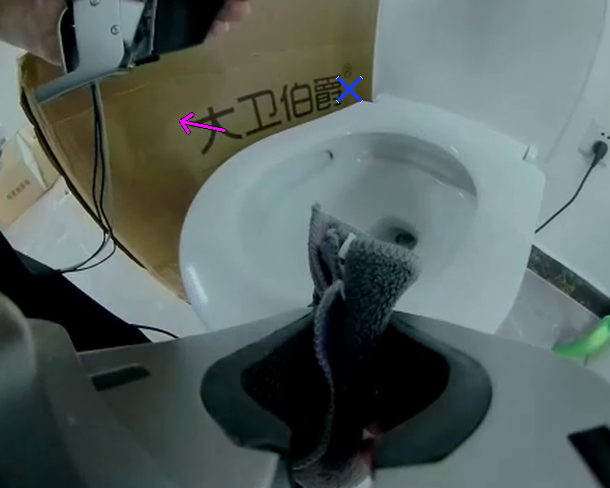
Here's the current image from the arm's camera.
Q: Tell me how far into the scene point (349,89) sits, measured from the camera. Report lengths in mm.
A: 407
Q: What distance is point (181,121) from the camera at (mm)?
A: 301
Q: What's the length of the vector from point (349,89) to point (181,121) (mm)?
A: 369
